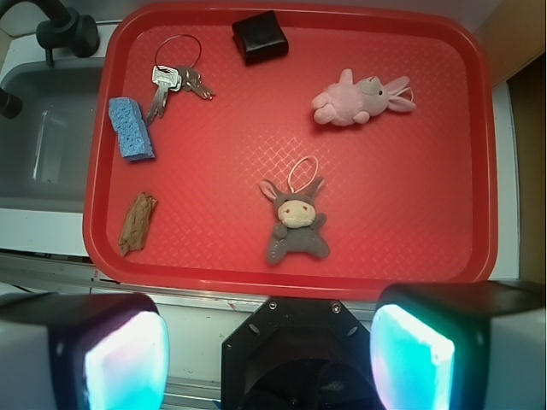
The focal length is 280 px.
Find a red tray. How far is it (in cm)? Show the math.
Pixel: (479, 170)
Endpoints: (93, 139), (494, 161)
Size in the image = √((494 − 93)² + (161 − 139)²) = 402 px
Physical size ≈ 40.5 cm
Depth = focal length × physical size / size in the image = 280 × 40.5 / 402 = 28.2 cm
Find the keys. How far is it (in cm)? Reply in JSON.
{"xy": [175, 81], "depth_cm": 28.9}
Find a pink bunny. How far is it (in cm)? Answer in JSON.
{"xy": [359, 100], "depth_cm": 26.0}
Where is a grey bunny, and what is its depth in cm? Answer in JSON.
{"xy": [296, 220], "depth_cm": 24.5}
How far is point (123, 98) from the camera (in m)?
0.281
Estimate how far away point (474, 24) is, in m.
0.274
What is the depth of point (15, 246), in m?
0.303
